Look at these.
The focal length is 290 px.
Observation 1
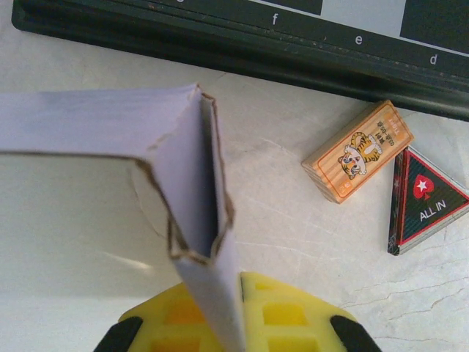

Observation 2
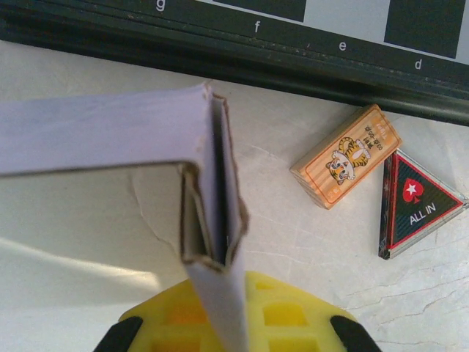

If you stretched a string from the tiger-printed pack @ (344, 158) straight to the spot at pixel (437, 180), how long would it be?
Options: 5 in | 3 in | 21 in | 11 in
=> 3 in
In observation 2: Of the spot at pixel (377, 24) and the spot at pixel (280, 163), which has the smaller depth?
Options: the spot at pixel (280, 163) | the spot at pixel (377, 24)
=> the spot at pixel (377, 24)
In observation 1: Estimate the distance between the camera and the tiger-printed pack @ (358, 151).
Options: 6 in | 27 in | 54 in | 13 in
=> 6 in
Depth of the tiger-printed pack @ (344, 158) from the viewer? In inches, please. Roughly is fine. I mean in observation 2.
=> 6 in
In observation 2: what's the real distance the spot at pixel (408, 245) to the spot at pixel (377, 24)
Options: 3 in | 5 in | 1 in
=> 5 in
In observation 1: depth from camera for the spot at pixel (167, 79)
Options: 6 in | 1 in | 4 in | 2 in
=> 6 in
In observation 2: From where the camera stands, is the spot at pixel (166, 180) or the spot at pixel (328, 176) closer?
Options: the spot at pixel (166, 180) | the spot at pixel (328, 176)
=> the spot at pixel (166, 180)
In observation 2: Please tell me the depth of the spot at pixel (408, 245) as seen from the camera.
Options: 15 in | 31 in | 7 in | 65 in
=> 7 in
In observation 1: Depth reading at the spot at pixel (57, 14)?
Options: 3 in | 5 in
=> 5 in
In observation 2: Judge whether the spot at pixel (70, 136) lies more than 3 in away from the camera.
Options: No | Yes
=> Yes
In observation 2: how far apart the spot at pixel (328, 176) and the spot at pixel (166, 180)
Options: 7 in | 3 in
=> 3 in
